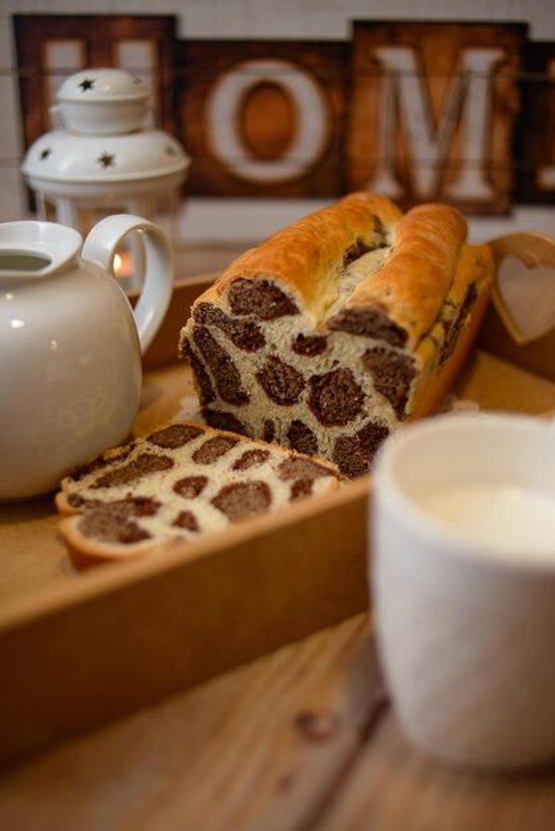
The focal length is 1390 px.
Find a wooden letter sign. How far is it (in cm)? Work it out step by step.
Position in the image: (434, 112)
Edges: (432, 24), (438, 199)
Size in the image = √((438 - 432)² + (199 - 24)²) = 175 px
True size ≈ 17.5 cm
Depth = focal length × true size / size in the image = 1390 × 17.5 / 175 = 139.0 cm
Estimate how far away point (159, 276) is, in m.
0.99
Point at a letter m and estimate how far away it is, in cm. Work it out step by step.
Position in the image: (434, 126)
Edges: (430, 198), (466, 47)
Size in the image = √((466 - 430)² + (198 - 47)²) = 155 px
True size ≈ 15.6 cm
Depth = focal length × true size / size in the image = 1390 × 15.6 / 155 = 139.9 cm
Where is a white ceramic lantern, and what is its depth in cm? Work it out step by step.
Position in the image: (106, 159)
Edges: (80, 72), (141, 282)
Size in the image = √((141 - 80)² + (282 - 72)²) = 219 px
True size ≈ 17.9 cm
Depth = focal length × true size / size in the image = 1390 × 17.9 / 219 = 113.6 cm
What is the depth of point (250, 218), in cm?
142.4
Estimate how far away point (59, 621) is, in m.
0.69
